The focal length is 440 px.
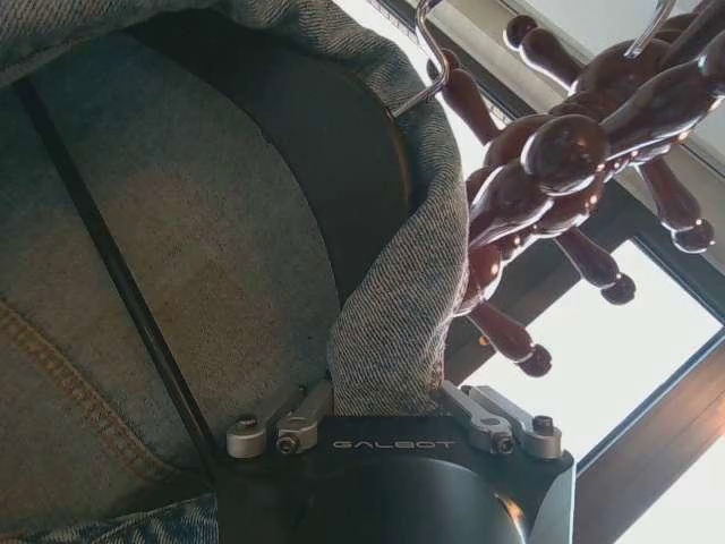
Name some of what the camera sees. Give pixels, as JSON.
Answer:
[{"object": "black clothes hanger", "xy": [121, 279]}]

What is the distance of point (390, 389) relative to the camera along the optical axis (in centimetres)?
11.8
